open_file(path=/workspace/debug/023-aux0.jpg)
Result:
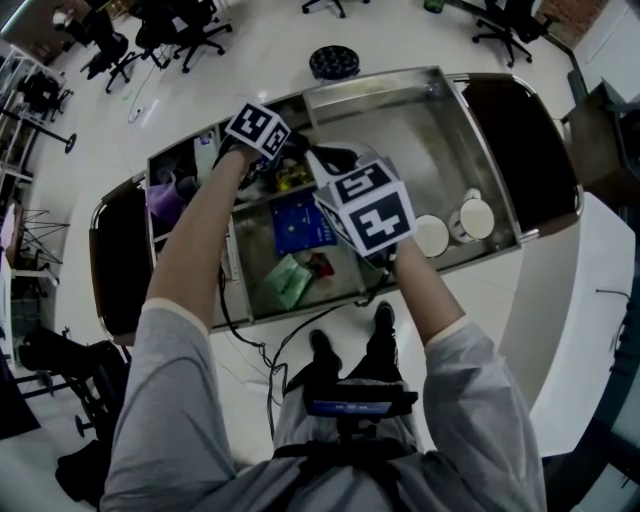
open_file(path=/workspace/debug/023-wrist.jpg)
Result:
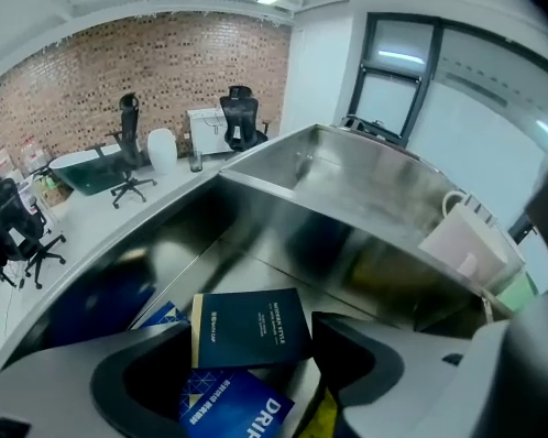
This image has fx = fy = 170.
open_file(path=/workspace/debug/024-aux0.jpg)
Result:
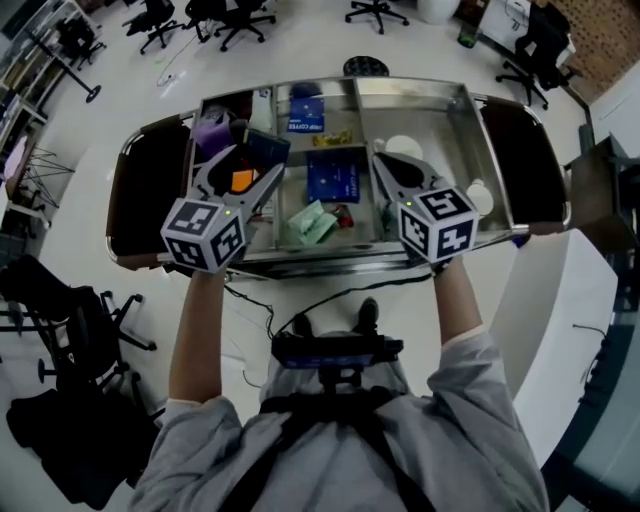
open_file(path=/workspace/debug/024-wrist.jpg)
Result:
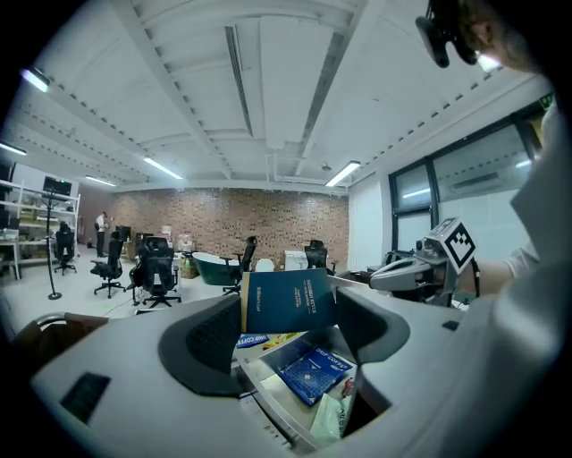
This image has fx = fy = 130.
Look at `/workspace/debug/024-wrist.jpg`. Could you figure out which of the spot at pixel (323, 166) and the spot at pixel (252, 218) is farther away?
the spot at pixel (252, 218)
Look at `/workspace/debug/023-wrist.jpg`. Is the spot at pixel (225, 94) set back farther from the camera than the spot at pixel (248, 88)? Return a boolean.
true
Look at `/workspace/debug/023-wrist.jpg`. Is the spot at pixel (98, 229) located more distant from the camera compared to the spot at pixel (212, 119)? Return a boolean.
false
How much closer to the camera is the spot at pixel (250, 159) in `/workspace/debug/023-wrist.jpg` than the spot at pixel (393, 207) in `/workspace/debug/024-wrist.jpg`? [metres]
2.30 m
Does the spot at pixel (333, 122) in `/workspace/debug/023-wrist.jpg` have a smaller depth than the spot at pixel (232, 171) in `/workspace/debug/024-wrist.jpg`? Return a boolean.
true
